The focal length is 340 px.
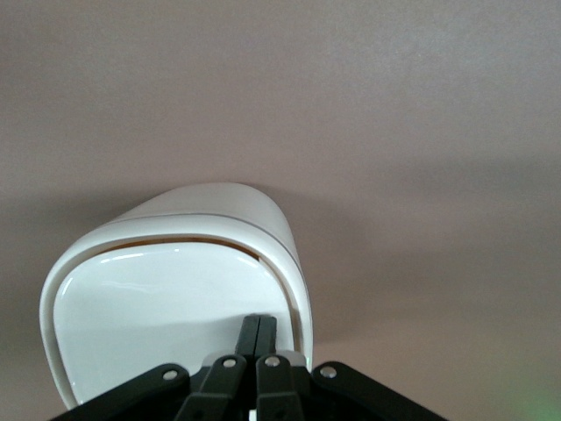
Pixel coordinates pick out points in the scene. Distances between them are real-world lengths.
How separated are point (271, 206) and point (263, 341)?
0.460 feet

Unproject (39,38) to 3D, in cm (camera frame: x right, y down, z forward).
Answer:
(-17.6, -12.5, 24.1)

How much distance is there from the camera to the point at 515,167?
0.278 m

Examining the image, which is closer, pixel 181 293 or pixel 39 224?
pixel 181 293

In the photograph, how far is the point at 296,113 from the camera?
10.28 inches

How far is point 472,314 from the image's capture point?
31.2cm

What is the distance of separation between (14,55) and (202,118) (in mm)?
140

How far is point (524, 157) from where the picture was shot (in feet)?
0.906

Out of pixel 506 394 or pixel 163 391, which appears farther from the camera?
pixel 506 394

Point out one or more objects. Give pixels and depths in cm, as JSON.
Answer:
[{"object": "trash can", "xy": [167, 289], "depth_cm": 14.4}]

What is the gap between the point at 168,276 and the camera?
14.2 cm

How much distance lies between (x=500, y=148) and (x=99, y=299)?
300 mm

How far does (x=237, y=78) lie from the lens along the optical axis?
0.831ft

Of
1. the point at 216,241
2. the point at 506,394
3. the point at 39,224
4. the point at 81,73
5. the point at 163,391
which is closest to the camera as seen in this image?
the point at 163,391

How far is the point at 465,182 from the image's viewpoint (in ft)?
0.919

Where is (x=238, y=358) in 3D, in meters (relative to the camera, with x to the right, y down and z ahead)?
(-0.015, 0.049, 0.112)

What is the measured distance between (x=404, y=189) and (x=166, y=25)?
0.221 m

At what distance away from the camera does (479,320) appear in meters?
0.314
